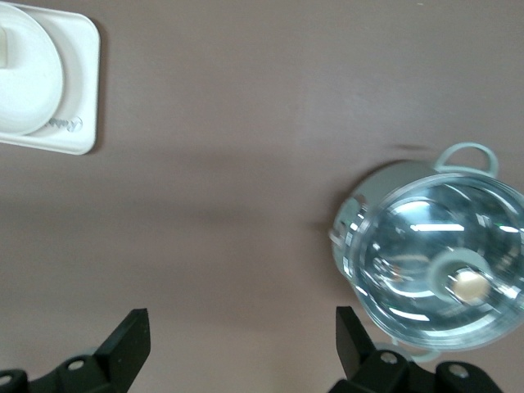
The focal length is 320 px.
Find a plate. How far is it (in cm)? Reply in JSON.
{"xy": [31, 75], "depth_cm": 51.2}
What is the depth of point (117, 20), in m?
0.490
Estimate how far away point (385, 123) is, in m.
0.494
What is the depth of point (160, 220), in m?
0.557
